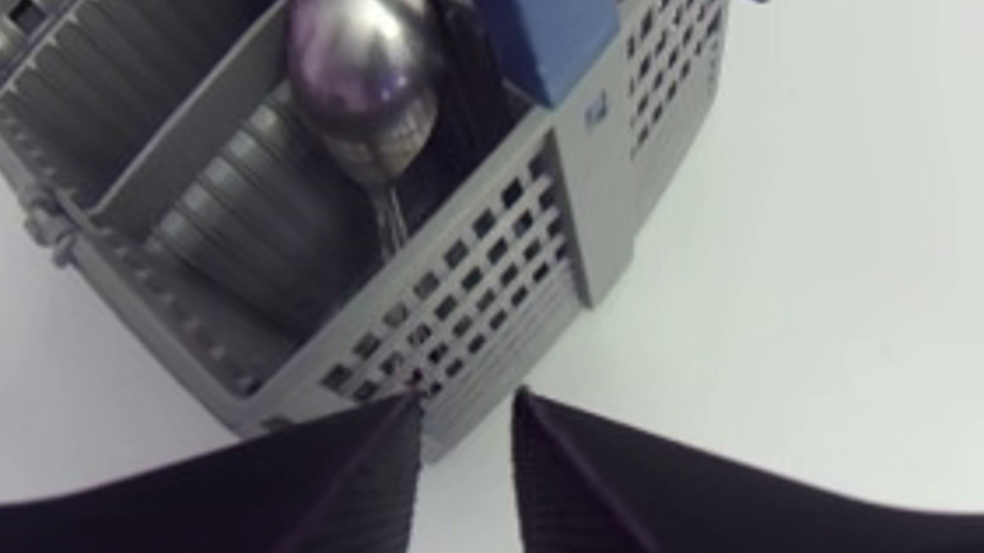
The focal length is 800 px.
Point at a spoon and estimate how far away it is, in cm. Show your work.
Position in the image: (362, 54)
Edge pixels: (299, 101), (435, 101)
Apparent size = 435 - 299 = 136 px
True size ≈ 2.5 cm
Distance = focal length · true size / apparent size = 800 · 2.5 / 136 = 14.7 cm
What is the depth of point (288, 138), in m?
0.166
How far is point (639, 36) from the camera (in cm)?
14.1
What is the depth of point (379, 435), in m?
0.076
